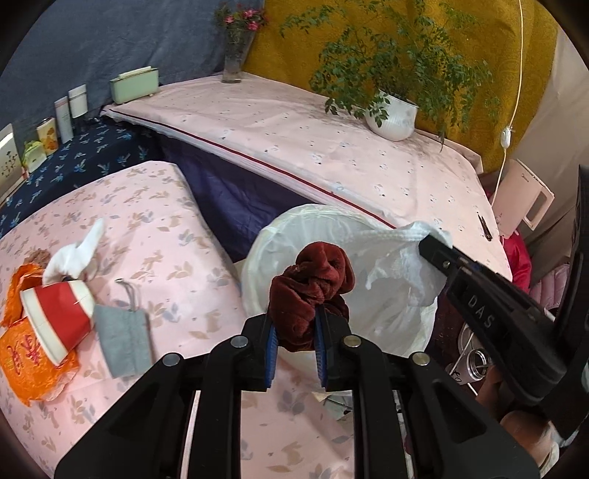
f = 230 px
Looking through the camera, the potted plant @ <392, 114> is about 20.8 inches away.
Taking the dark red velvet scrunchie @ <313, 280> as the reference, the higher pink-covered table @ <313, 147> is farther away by 13.0 inches.
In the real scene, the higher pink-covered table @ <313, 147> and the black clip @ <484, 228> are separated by 17.5 inches, point to point.
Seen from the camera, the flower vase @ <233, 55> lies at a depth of 29.8 inches.
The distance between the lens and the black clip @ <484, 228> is 15.7 inches.
